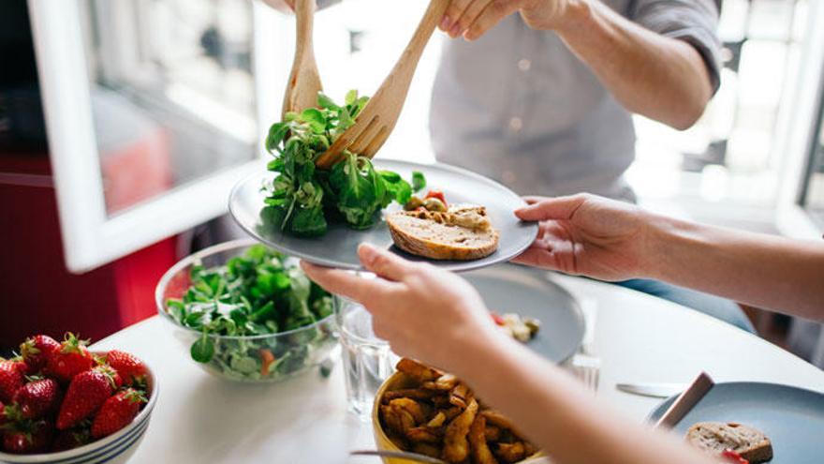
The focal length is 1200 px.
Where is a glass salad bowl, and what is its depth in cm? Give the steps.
Pixel: (248, 312)
Endpoints: (160, 280), (334, 344)
Apparent span = sqrt((334 - 160)**2 + (344 - 280)**2) = 185 px
Actual span ~ 18.8 cm
Depth = focal length * actual span / apparent span = 1200 * 18.8 / 185 = 121.9 cm
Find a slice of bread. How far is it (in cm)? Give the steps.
Pixel: (441, 235)
Endpoints: (389, 227), (497, 244)
Apparent span = sqrt((497 - 389)**2 + (244 - 227)**2) = 109 px
Actual span ~ 10.3 cm
Depth = focal length * actual span / apparent span = 1200 * 10.3 / 109 = 113.4 cm
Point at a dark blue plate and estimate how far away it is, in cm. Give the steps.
Pixel: (534, 305)
Endpoints: (483, 268), (580, 342)
Apparent span = sqrt((580 - 483)**2 + (342 - 268)**2) = 122 px
Actual span ~ 13.4 cm
Depth = focal length * actual span / apparent span = 1200 * 13.4 / 122 = 131.8 cm
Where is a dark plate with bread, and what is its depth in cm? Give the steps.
Pixel: (404, 224)
Endpoints: (238, 221), (536, 224)
Apparent span = sqrt((536 - 238)**2 + (224 - 221)**2) = 298 px
Actual span ~ 28.4 cm
Depth = focal length * actual span / apparent span = 1200 * 28.4 / 298 = 114.4 cm
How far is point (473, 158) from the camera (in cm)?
170.1
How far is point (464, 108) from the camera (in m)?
1.698
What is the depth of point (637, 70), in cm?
149.3
